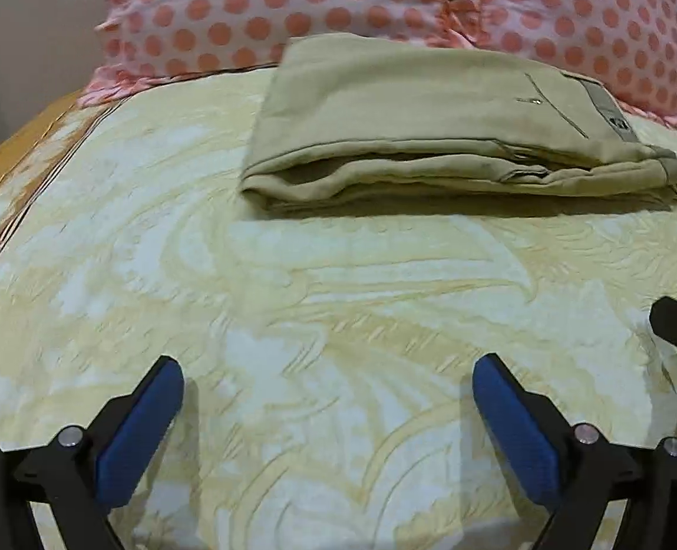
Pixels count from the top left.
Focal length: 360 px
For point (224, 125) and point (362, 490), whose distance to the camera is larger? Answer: Point (224, 125).
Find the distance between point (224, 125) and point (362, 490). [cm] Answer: 26.0 centimeters.
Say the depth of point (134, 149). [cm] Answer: 24.1 centimeters.
